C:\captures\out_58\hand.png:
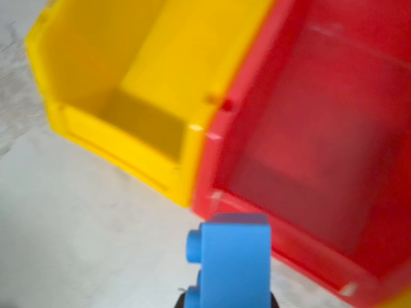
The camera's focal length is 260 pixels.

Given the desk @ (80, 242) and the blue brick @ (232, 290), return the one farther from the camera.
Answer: the desk
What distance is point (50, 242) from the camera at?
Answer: 224 millimeters
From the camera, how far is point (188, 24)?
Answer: 244 millimeters
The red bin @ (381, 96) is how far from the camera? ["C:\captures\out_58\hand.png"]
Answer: 200 millimeters
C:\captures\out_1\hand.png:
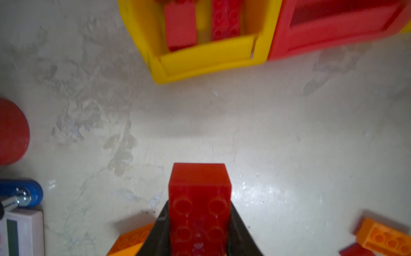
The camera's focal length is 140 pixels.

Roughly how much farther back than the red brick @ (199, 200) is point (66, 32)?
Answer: 117 millimeters
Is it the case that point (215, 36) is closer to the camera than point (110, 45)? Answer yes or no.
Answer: yes
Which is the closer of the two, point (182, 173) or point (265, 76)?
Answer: point (182, 173)
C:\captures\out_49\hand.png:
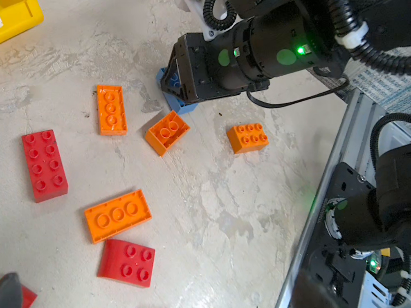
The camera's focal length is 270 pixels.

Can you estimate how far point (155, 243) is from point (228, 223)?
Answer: 93 millimeters
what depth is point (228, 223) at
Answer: 343 millimeters
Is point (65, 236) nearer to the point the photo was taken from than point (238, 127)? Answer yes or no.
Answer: yes
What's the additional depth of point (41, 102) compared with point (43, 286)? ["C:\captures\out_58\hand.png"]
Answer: 38 millimeters
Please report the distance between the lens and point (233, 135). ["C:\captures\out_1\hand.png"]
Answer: 185 millimeters
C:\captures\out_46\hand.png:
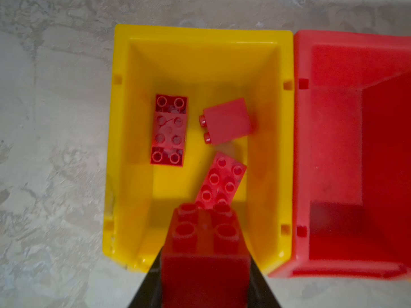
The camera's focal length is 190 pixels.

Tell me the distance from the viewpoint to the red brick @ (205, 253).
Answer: 68 millimeters
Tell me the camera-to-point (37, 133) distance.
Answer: 197 millimeters
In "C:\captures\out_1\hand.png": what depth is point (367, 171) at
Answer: 178 millimeters
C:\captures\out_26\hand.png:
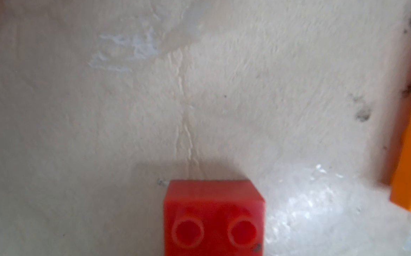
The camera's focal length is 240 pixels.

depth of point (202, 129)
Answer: 87 millimeters
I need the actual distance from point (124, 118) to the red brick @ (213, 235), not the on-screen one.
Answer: 49 millimeters
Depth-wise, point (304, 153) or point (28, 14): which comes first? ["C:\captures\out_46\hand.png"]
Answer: point (304, 153)
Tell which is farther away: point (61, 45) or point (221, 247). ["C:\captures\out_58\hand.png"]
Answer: point (61, 45)
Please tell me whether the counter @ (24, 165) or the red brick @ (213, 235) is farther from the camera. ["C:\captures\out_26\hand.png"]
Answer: the counter
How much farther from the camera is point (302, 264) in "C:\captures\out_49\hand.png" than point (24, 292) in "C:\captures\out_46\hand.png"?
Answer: 164 millimeters
